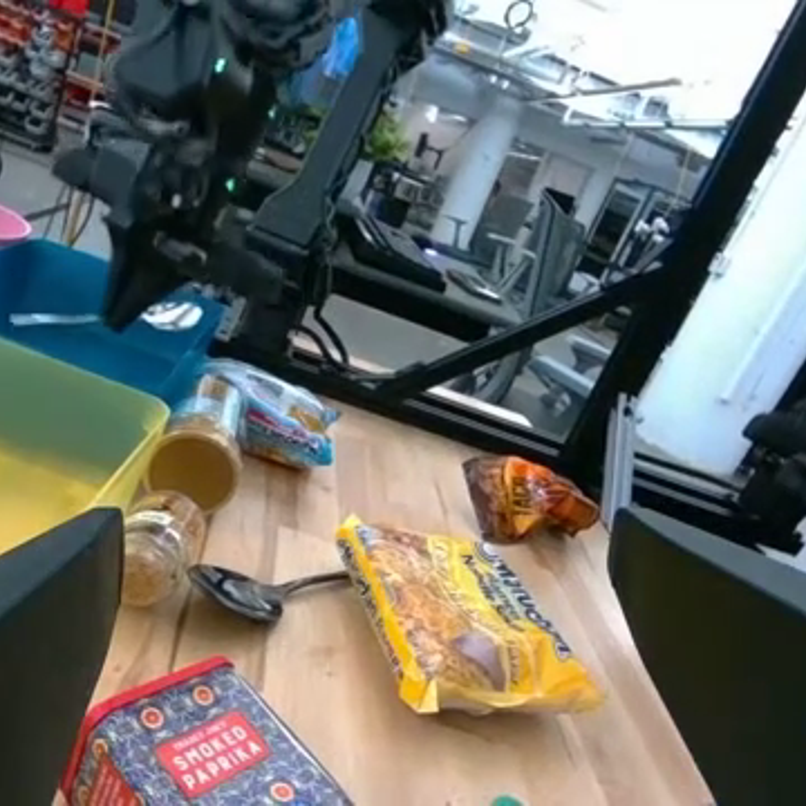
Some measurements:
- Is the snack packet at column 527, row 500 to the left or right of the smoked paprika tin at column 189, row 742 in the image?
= right
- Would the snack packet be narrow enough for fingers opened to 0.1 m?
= yes
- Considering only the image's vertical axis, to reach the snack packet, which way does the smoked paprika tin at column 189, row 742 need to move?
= up
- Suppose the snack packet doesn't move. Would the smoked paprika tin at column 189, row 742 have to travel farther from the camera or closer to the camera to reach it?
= farther
